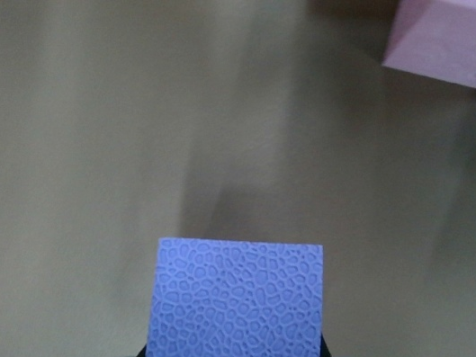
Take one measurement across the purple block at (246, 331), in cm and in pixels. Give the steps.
Real size ≈ 5.9 cm
Edge pixels: (149, 327), (321, 335)
Apparent size = √((321 - 149)² + (335 - 327)²) = 172 px
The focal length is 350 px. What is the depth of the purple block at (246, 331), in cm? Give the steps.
Depth = focal length × real size / apparent size = 350 × 5.9 / 172 = 12.0 cm
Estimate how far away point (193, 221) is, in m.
0.192
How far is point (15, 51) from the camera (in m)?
0.191
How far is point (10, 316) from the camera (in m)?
0.201
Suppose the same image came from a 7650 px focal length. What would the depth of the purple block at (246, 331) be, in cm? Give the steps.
Depth = focal length × real size / apparent size = 7650 × 5.9 / 172 = 262.4 cm
